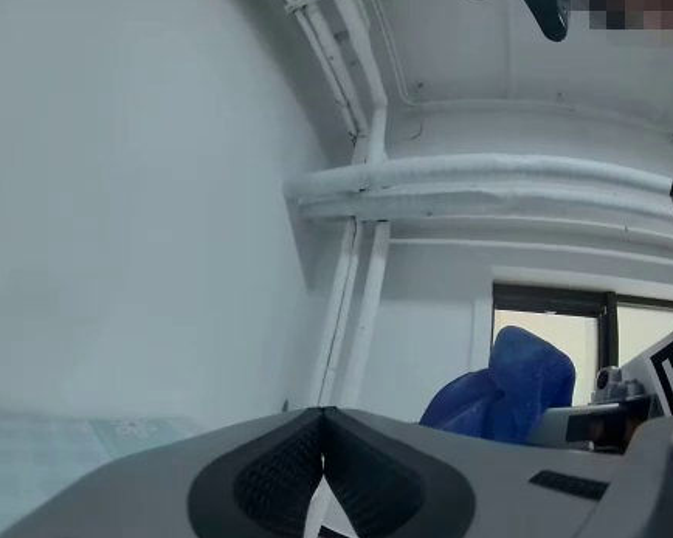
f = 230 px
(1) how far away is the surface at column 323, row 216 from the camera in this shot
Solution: 1.45 m
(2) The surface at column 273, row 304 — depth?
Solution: 1.27 m
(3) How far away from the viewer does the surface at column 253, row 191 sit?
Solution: 1.11 m
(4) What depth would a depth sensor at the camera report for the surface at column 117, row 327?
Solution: 0.55 m
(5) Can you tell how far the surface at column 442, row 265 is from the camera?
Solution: 1.35 m
